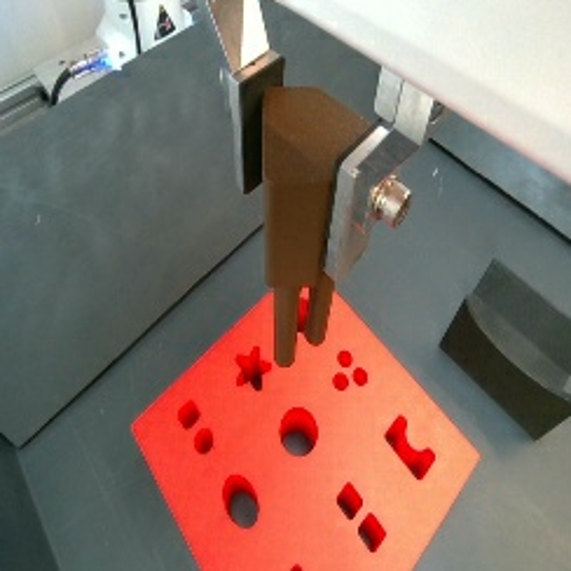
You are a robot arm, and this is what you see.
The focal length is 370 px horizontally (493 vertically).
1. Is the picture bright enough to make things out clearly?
Yes, the scene is well lit, although the image looks a little soft.
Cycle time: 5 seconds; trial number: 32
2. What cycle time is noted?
The noted cycle time is 5 seconds.
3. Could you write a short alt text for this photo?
A gripper holds a brown pronged block above a red board with cut-out holes of various shapes.
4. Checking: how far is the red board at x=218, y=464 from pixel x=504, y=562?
Roughly 26.9 centimetres.
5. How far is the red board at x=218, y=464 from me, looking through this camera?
Roughly 32.3 centimetres.
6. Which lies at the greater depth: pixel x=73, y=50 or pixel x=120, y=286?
Pixel x=73, y=50.
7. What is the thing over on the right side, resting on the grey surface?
A dark block with a curved face
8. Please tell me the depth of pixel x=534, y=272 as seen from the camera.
Roughly 48.7 centimetres.
